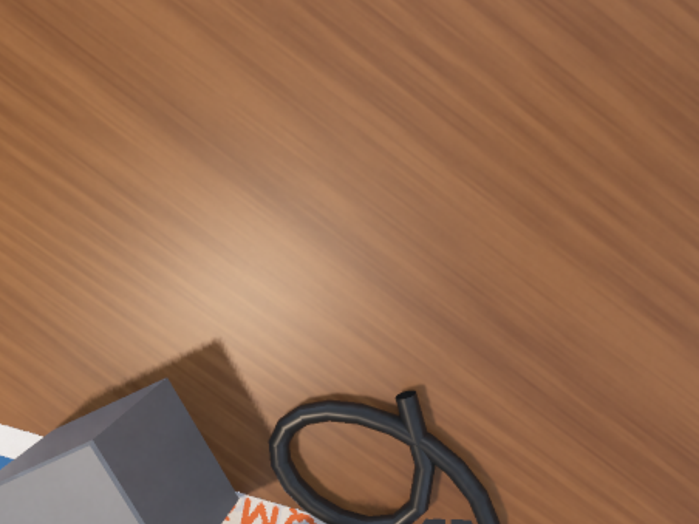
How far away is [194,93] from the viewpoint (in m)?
0.266

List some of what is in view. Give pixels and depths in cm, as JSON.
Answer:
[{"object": "cube", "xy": [105, 506], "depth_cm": 25.1}]

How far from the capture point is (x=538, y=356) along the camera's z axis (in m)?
0.260

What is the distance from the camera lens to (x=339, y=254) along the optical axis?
0.267 metres

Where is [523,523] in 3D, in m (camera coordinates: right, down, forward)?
(0.057, 0.086, 0.275)

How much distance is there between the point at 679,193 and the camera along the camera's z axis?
23.8 cm

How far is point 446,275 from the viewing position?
261mm

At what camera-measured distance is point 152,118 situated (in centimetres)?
27.1

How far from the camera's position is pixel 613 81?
235 millimetres

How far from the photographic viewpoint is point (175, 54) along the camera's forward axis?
26.4 centimetres

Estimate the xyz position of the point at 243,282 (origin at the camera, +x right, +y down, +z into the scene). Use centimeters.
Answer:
(-3.3, 0.6, 27.7)

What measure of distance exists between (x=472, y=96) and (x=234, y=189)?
78 mm
